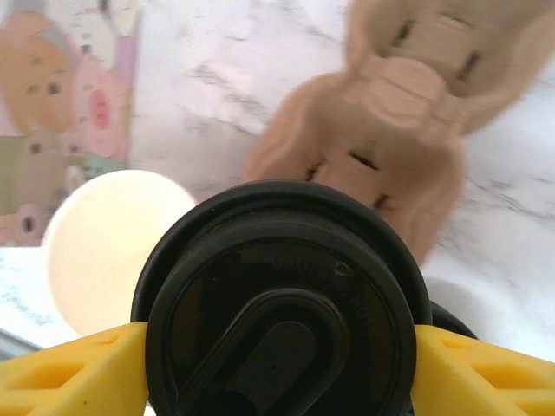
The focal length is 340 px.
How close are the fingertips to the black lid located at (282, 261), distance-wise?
2.5 centimetres.
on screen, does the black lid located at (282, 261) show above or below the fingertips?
Above.
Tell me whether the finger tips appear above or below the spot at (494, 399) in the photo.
Above.
